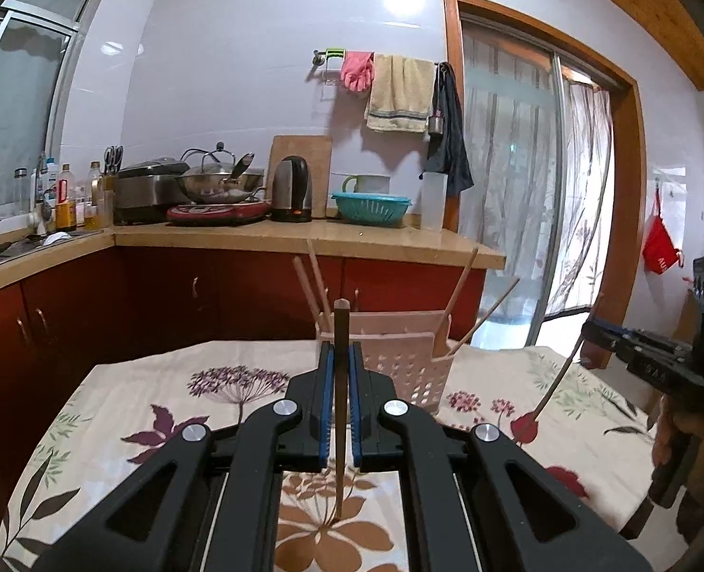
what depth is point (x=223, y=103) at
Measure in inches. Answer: 41.5 inches
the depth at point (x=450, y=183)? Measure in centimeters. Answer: 106.0 centimeters
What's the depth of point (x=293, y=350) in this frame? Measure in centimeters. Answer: 56.0 centimeters
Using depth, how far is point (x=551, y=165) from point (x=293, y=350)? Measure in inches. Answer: 66.8 inches
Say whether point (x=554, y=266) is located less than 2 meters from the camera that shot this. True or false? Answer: true
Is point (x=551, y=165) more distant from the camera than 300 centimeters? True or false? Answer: false
